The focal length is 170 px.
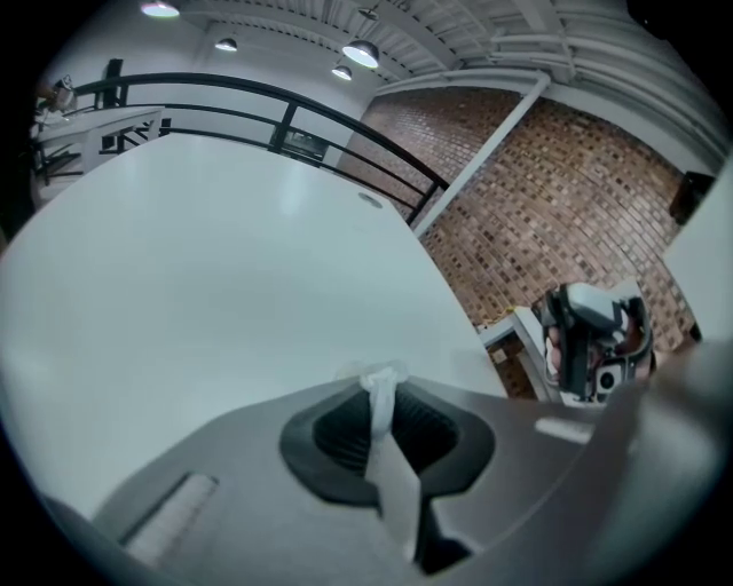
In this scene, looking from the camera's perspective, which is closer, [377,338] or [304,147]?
[377,338]

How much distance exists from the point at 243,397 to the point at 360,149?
15.409 feet

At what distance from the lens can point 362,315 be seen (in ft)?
0.473

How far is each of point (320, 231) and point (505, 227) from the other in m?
1.432

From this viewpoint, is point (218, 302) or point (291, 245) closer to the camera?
point (218, 302)

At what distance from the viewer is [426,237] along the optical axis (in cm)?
168.8

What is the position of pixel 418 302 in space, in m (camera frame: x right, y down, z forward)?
(0.056, 0.014, 0.197)

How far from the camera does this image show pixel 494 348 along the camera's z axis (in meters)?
1.016

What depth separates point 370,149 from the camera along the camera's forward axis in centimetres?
294.1

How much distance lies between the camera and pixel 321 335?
114 mm

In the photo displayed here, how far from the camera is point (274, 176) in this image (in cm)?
22.1

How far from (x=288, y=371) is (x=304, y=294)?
5.8 cm

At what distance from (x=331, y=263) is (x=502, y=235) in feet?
4.670

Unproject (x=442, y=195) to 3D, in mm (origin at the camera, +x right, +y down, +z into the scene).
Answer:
(736, -990, 1565)

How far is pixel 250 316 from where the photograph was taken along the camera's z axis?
95 mm

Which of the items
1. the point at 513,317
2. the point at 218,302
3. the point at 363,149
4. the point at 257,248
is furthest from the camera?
the point at 363,149

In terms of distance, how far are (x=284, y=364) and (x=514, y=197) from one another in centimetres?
163.8

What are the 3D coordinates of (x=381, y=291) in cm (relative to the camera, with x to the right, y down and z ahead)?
(1.1, 0.0, 17.7)

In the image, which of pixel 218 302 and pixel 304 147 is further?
pixel 304 147

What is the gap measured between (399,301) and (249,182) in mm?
248

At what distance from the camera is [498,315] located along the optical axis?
3.483ft

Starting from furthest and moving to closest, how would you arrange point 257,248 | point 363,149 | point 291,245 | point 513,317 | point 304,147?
1. point 304,147
2. point 363,149
3. point 513,317
4. point 291,245
5. point 257,248

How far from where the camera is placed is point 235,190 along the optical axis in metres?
0.157
